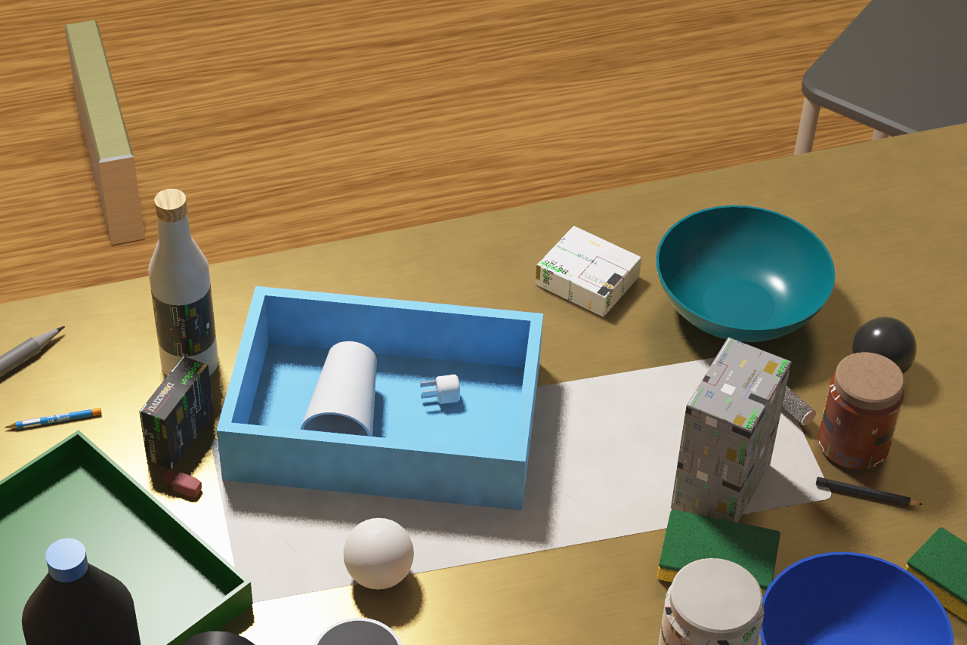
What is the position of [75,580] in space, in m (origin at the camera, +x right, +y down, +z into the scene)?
(-0.311, 0.197, 1.476)

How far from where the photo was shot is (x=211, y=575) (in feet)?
6.043

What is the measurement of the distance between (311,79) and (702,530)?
2.155m

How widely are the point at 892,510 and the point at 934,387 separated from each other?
0.593 ft

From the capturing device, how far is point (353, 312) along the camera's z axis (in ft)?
6.585

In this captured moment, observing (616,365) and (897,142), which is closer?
(616,365)

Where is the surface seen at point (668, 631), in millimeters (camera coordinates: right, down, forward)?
(161, 269, 1688)

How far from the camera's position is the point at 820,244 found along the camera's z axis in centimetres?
209.9

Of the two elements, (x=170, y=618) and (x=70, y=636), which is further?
(x=170, y=618)

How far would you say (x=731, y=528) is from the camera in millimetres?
1870

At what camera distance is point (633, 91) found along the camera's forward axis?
3.837 m

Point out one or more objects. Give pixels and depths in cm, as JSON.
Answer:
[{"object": "box", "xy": [588, 271], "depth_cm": 210.5}, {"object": "plug", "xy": [183, 483], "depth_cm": 190.5}]

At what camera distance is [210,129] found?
3722mm

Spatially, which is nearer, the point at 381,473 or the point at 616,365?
the point at 381,473

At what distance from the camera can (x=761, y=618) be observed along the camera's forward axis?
5.513ft

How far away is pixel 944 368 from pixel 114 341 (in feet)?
2.896

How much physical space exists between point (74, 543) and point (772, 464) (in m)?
0.773

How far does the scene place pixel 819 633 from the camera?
181.2cm
